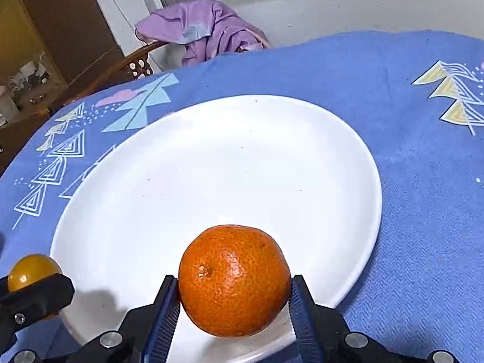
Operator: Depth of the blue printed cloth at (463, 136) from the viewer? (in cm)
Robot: It's 21.8 cm away.
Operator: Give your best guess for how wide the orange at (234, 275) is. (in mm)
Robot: I'd say 43 mm.
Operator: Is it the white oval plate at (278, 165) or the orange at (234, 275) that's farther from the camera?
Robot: The white oval plate is deeper.
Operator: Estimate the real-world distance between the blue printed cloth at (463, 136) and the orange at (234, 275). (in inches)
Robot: approx 10.1 in
